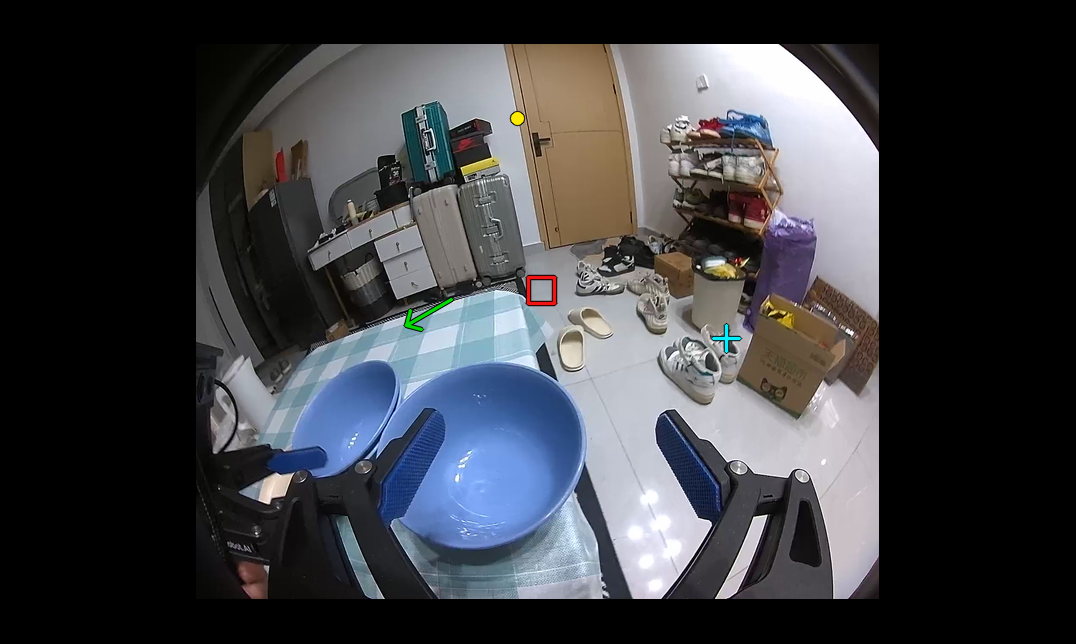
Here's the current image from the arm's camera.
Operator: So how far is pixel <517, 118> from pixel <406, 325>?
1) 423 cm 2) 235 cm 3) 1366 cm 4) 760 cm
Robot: 2)
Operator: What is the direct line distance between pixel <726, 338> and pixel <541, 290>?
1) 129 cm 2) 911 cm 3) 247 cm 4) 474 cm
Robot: 1)
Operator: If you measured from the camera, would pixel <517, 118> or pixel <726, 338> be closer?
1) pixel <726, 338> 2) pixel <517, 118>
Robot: 1)
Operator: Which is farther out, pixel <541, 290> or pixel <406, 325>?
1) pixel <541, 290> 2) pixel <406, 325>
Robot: 1)
